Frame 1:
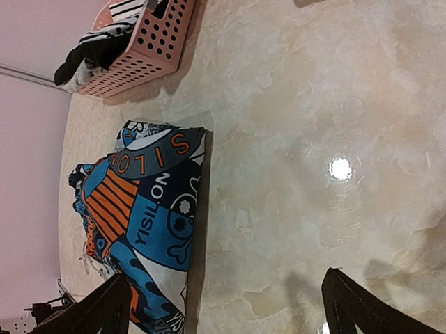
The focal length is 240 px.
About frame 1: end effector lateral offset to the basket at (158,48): 8.4 cm left
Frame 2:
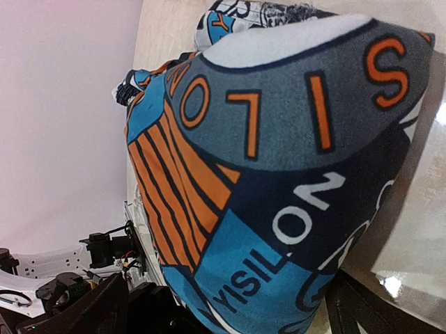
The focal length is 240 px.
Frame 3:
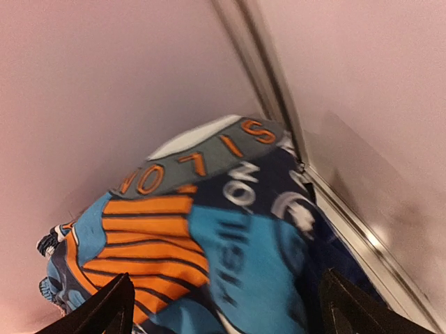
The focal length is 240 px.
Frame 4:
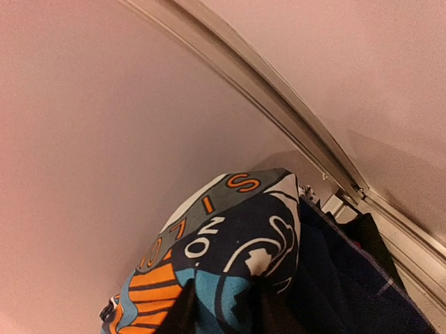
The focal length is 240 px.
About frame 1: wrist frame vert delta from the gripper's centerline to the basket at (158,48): 11.0 cm up
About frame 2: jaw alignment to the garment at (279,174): 1.4 cm right; 5.7 cm up
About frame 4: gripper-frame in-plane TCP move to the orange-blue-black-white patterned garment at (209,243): 0.6 cm left; 2.5 cm up
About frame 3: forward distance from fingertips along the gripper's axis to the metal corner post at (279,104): 20.1 cm
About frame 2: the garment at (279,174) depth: 6.6 cm
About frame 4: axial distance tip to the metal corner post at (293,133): 15.2 cm
